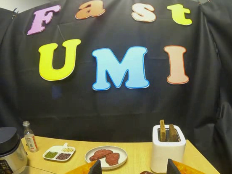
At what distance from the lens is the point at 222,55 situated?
0.717m

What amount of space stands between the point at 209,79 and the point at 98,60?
793 mm

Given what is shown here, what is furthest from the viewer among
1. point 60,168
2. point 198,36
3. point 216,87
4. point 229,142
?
point 198,36

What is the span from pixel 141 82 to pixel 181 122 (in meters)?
0.437

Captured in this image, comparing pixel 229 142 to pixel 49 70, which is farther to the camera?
pixel 49 70

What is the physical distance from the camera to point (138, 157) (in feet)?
1.763

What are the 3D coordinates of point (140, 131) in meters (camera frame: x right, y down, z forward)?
(0.163, 0.343, 0.856)

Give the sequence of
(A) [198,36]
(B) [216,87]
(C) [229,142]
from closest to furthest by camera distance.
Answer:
(C) [229,142] → (B) [216,87] → (A) [198,36]

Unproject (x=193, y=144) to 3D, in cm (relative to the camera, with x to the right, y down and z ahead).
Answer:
(57.9, 48.2, 81.1)

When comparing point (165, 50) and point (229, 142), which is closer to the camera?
point (229, 142)

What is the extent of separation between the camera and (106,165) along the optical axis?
1.568 feet

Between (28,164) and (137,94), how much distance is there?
2.634 ft

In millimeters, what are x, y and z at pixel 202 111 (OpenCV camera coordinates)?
(617, 186, 804)

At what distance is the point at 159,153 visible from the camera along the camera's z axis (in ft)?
1.261

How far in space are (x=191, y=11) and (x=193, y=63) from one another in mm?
619

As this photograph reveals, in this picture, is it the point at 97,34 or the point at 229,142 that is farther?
the point at 97,34

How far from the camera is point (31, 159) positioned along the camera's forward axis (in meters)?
0.509

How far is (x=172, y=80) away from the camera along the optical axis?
33.76 inches

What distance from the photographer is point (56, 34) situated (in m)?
0.918

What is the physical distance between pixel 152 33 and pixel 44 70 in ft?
2.717

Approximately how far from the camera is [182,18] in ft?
2.988

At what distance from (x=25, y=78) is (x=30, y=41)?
0.365 m

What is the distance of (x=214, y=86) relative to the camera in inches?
29.96
